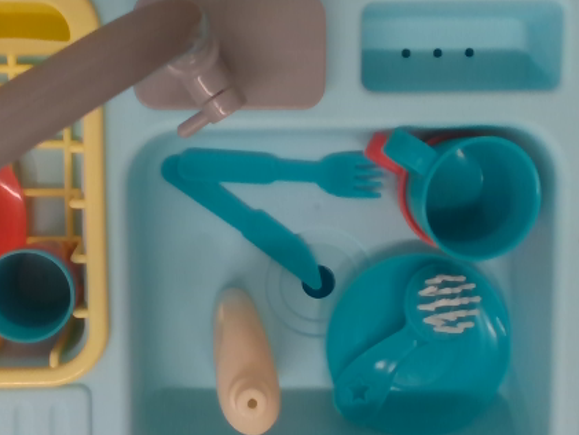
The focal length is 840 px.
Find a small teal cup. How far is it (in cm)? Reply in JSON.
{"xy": [472, 194], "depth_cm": 43.1}
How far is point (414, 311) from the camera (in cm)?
43.1
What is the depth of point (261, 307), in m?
0.458
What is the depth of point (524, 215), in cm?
39.9
